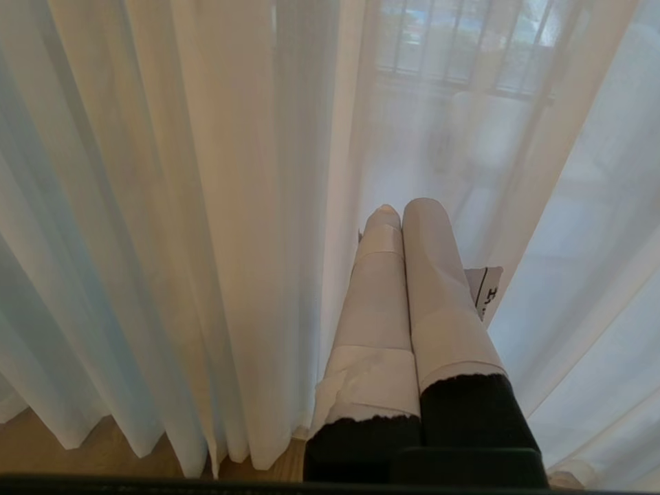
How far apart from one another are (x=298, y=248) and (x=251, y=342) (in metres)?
0.201

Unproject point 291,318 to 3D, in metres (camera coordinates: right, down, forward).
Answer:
(-0.058, 0.111, 0.694)

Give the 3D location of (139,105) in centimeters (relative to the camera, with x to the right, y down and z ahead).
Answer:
(-18.2, -13.7, 44.1)

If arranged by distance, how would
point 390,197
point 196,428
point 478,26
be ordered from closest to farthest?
point 478,26 → point 390,197 → point 196,428

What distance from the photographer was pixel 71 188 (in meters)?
0.488

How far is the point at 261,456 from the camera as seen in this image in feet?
3.216

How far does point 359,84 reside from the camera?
1.416ft

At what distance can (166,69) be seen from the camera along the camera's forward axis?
0.409m

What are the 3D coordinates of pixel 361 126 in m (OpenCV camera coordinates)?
(0.034, -0.129, 0.470)

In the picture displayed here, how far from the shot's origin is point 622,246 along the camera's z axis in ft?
1.665

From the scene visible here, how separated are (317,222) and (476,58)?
25.5 centimetres

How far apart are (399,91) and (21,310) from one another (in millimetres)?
811

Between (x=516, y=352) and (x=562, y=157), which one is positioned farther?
(x=516, y=352)

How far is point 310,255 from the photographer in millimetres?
599

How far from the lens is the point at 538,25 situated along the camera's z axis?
37.5 cm

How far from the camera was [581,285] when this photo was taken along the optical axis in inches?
22.22

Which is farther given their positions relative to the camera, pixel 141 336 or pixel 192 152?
pixel 141 336

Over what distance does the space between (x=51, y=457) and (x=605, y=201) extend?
122.8cm

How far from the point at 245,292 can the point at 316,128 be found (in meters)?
0.264

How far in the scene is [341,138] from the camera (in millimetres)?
458

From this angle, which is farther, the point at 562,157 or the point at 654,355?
the point at 654,355

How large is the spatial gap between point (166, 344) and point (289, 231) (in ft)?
0.952

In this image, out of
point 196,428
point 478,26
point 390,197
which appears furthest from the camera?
point 196,428
